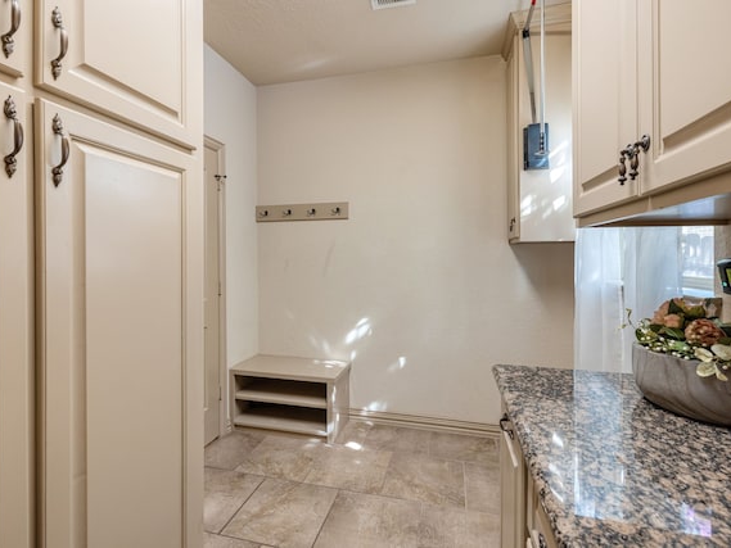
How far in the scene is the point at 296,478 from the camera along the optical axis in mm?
2115

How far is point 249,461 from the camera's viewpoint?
229 centimetres

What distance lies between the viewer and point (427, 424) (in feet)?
9.07

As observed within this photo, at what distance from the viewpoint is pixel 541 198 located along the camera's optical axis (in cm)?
221

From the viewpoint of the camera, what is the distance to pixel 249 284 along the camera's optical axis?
2.96m

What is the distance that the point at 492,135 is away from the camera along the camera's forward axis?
2638 millimetres

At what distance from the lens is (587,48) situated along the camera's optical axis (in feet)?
3.62

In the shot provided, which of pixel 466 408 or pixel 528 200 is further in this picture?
pixel 466 408

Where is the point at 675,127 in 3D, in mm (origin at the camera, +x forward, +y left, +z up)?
(690, -572, 271)

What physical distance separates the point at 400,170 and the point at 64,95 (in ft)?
7.45

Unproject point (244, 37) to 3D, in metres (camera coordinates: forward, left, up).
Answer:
(2.38, 0.80, 1.56)

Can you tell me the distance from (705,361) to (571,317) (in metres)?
1.88

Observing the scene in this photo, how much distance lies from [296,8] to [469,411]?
289cm

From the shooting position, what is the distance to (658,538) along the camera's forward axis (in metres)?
0.53

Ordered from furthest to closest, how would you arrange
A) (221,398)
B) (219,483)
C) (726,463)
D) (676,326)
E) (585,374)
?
(221,398) → (219,483) → (585,374) → (676,326) → (726,463)

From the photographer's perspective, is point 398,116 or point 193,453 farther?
point 398,116

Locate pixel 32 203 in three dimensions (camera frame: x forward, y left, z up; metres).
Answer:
(0.70, 0.66, 0.14)

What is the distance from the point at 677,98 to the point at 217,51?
274cm

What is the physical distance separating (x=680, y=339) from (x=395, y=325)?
1974 mm

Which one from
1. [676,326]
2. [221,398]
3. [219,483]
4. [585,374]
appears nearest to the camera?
[676,326]

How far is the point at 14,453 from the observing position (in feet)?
2.20

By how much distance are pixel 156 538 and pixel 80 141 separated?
103 centimetres
